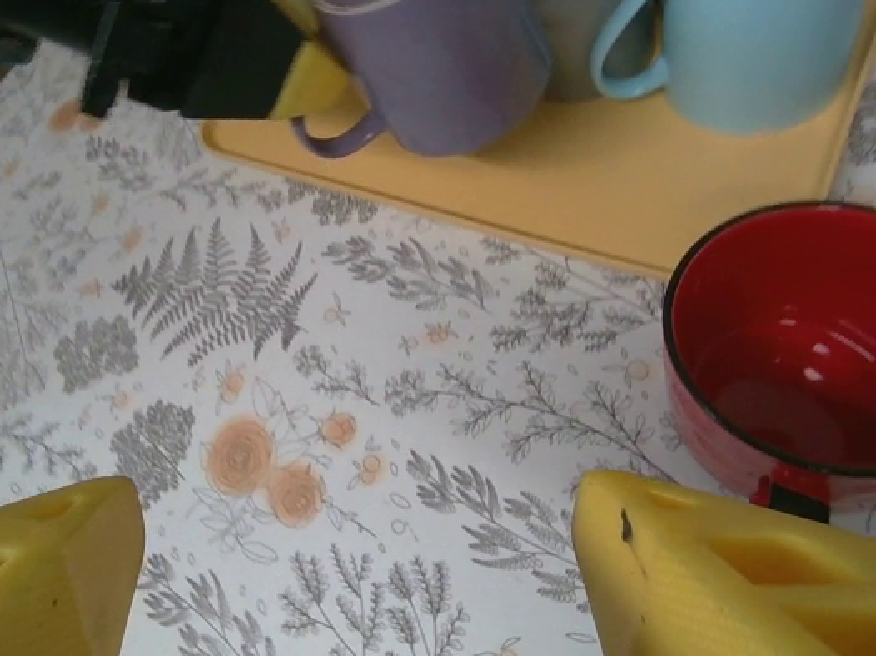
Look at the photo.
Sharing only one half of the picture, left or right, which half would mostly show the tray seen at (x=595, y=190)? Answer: right
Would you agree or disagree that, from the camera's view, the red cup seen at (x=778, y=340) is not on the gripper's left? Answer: agree
